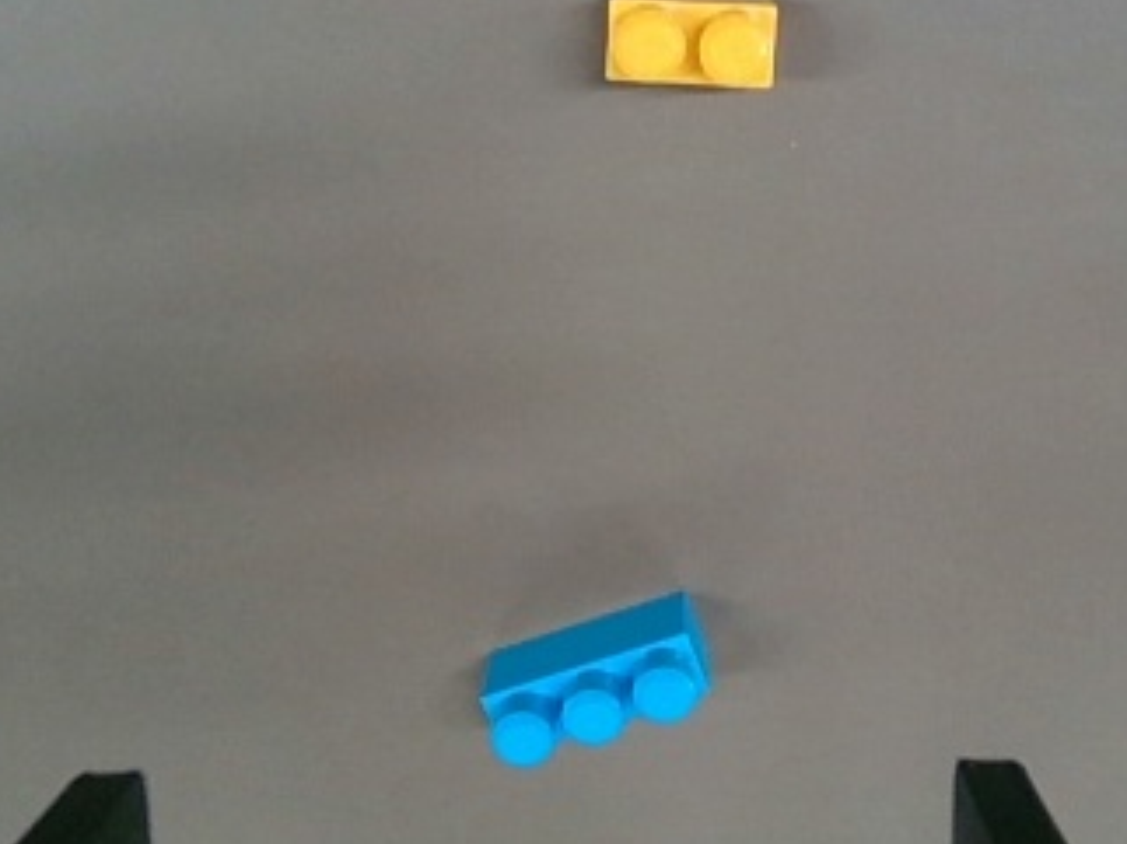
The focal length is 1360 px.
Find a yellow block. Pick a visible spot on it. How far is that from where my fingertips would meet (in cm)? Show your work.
Where the fingertips would meet: at (559, 791), depth ≈ 16.4 cm
Yellow block: at (694, 43), depth ≈ 50.4 cm
Forward = object depth - fingertip depth = 50.4 - 16.4 = 34.0 cm
Right of the fingertips ≈ 2.9 cm
Down from the fingertips ≈ -14.9 cm
Total distance = √(forward² + right² + down²) = √(34.0² + 2.9² + (-14.9)²) = 37.2 cm
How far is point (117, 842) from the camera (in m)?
0.141
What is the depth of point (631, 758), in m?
0.637
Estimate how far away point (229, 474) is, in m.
0.594
